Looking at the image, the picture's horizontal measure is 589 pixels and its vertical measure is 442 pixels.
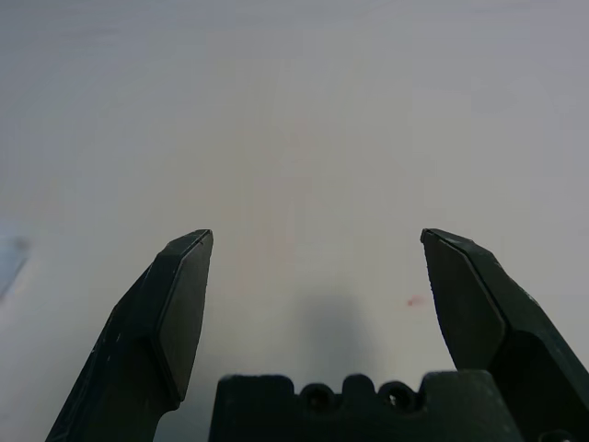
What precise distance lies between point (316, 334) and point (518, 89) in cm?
28.6

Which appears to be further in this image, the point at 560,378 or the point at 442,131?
the point at 442,131

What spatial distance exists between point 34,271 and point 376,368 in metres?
0.223

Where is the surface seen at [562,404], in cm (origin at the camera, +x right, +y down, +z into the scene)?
(5.1, 3.4, 6.6)

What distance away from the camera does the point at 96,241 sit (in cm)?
25.3

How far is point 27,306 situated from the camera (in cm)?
22.1

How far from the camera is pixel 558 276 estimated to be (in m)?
0.200

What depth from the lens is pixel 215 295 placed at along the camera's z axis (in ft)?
0.699

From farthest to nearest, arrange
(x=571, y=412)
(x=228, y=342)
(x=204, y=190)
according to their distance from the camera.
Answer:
(x=204, y=190), (x=228, y=342), (x=571, y=412)

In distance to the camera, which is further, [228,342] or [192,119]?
[192,119]

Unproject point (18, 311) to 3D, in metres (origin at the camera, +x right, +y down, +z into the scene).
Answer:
(-0.163, 0.055, 0.218)

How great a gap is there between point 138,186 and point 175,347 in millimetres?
229

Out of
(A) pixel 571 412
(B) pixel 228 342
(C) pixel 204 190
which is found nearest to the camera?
(A) pixel 571 412

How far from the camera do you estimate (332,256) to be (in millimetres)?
224

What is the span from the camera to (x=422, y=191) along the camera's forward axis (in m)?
0.252

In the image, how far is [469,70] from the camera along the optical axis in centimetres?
34.7

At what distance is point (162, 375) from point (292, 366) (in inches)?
4.39

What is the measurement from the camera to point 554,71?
32.9 centimetres

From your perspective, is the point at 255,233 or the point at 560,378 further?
the point at 255,233

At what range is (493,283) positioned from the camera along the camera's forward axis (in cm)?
8.7

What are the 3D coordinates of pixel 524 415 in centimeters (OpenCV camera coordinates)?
(4.9, 4.1, 7.5)

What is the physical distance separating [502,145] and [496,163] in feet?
0.073

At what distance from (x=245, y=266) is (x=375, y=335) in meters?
0.087
